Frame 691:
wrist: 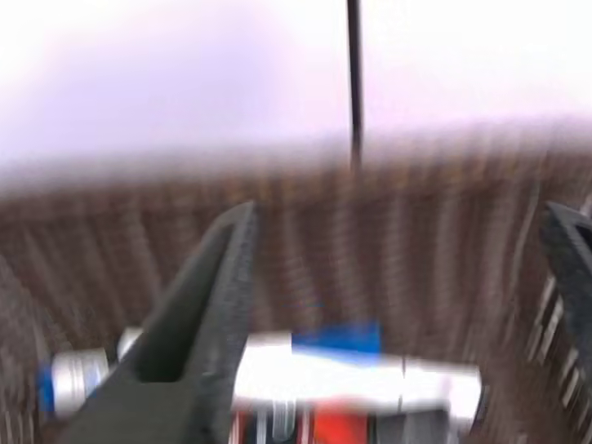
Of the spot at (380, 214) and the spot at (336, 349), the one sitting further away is the spot at (336, 349).
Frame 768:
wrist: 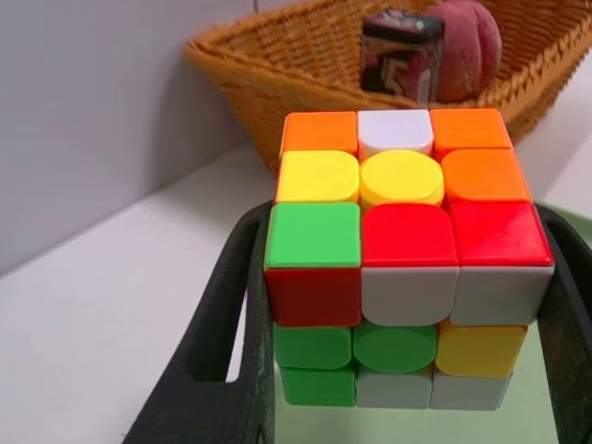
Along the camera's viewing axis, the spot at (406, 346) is 12 centimeters out.
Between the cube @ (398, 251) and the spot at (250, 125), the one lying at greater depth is the spot at (250, 125).
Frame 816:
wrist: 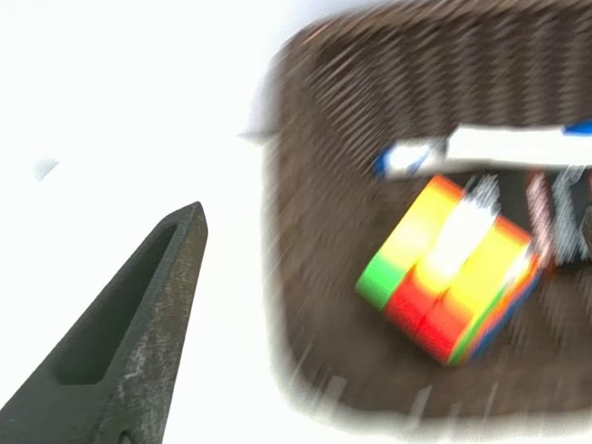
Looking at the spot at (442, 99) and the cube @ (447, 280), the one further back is the spot at (442, 99).
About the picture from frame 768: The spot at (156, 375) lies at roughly 24 centimeters from the camera.
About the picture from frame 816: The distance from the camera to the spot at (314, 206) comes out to 24 centimeters.
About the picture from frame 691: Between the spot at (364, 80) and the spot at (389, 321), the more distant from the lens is the spot at (389, 321).
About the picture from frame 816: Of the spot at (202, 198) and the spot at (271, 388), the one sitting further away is the spot at (202, 198).
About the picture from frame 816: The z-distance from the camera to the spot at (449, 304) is 24 centimeters.
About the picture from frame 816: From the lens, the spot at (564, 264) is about 27 centimeters away.
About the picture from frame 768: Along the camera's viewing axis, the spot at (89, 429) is 22 centimeters out.
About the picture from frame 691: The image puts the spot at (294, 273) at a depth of 22 centimeters.
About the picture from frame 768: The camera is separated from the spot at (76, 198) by 31 centimeters.
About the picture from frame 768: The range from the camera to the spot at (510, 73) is 44 centimeters.
